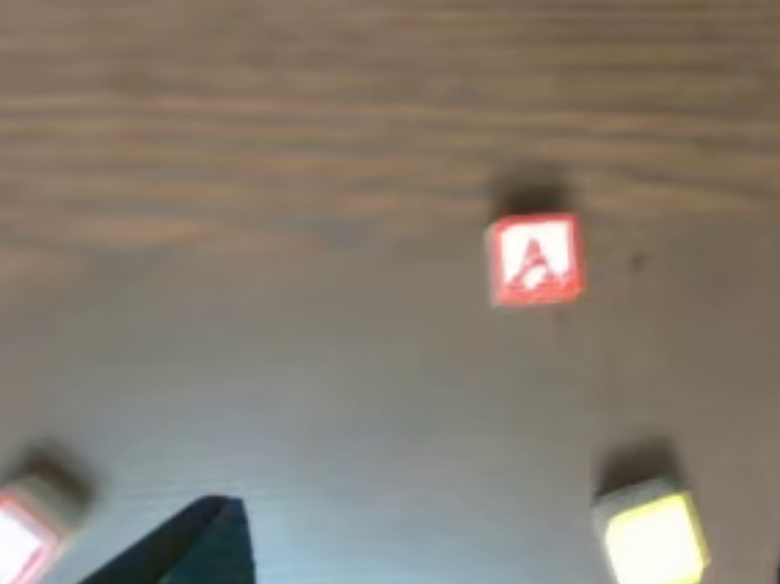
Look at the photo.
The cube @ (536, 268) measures 0.033 meters across.
